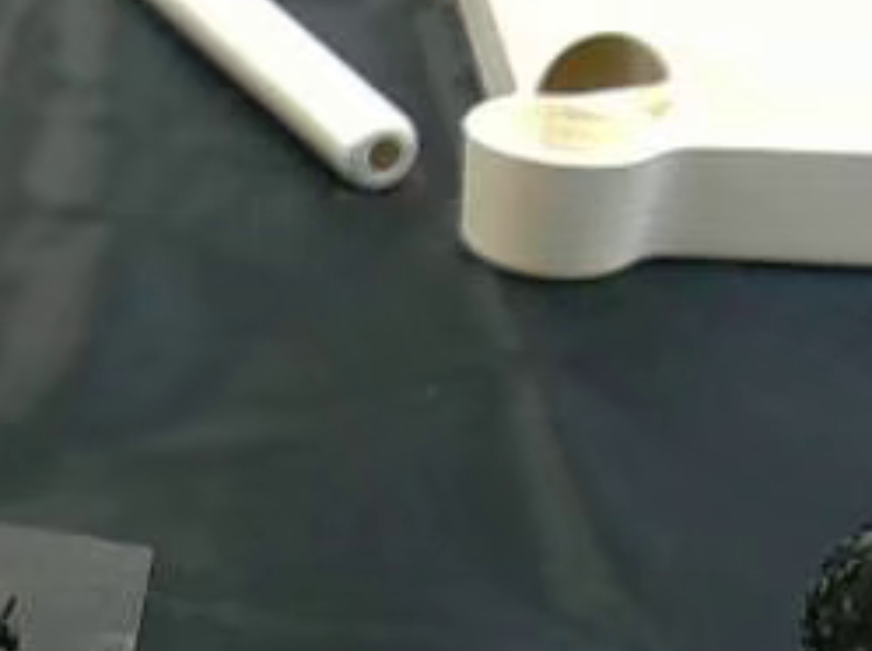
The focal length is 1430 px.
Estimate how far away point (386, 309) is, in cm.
35.9
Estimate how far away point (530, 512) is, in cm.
28.3
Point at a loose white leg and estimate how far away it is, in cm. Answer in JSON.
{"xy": [218, 1], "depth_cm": 50.4}
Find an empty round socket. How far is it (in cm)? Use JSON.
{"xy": [600, 68], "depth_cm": 43.0}
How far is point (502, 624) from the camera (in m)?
0.250
